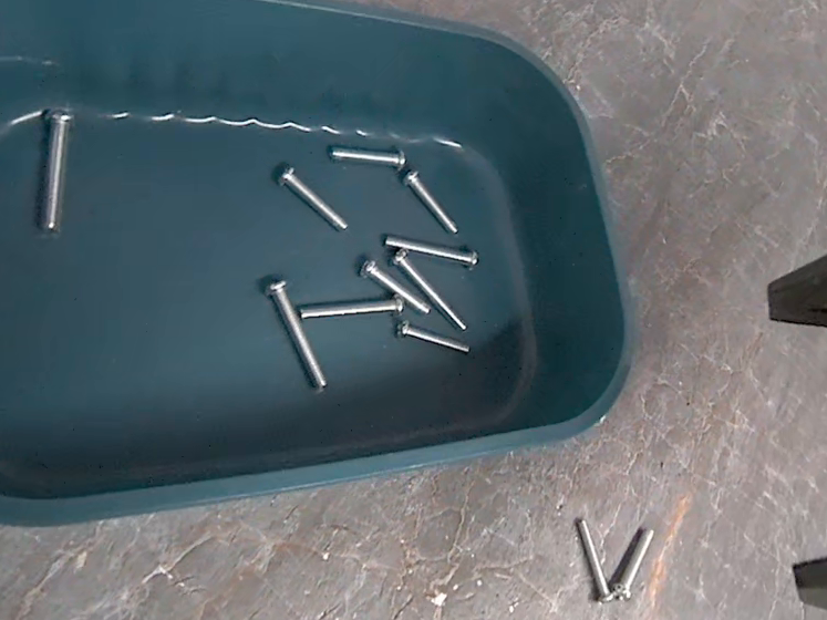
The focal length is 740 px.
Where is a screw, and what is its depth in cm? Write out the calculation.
Position in the image: (286, 174)
Edge pixels: (281, 169), (341, 229)
Size in pixels = sqrt((341 - 281)^2 + (229 - 169)^2) = 85 px
Physical size: about 3.4 cm
Distance = focal length * physical size / size in pixels = 740 * 3.4 / 85 = 29.6 cm
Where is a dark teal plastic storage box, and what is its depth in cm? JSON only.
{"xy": [72, 378], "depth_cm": 25.0}
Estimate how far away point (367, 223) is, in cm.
32.3
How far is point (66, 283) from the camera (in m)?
0.259
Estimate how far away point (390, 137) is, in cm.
34.0
